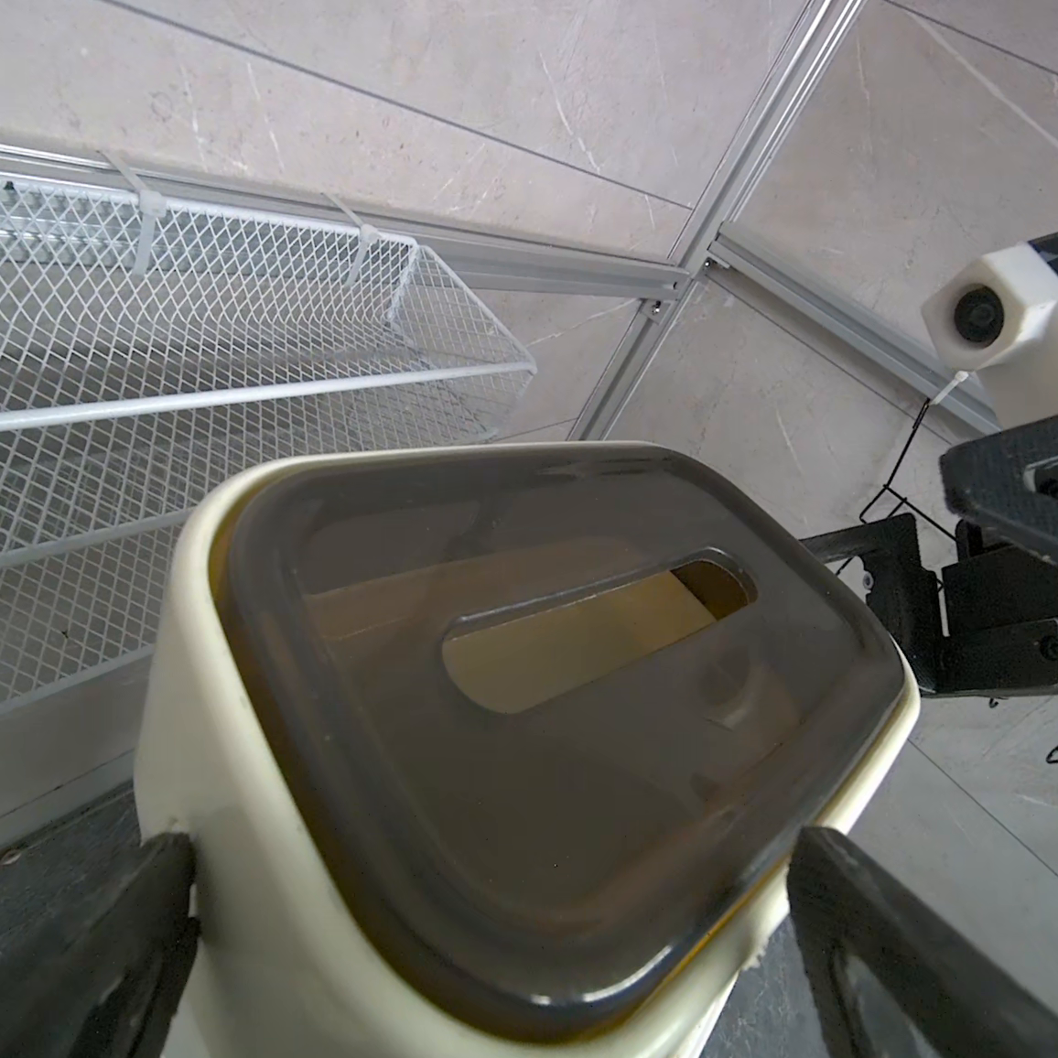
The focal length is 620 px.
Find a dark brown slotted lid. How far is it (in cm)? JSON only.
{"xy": [745, 650], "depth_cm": 15.0}
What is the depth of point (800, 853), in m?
0.093
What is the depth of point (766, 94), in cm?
59.0
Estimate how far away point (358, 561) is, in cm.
11.6
